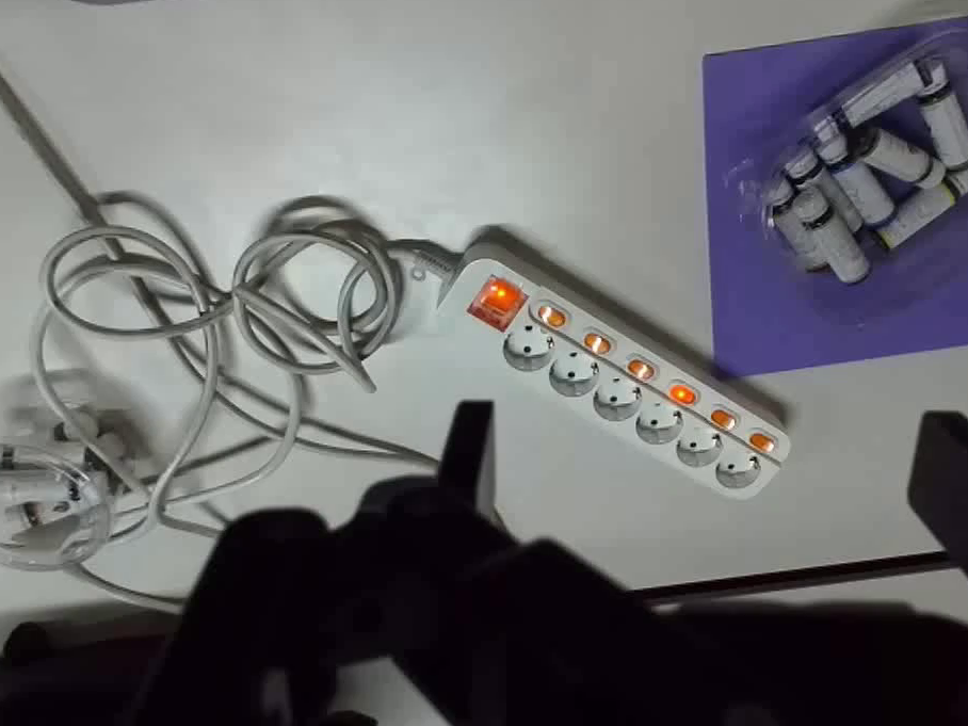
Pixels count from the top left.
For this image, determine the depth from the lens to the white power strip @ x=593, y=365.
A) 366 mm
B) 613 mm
B

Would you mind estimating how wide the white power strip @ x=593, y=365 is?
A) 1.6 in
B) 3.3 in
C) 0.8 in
B

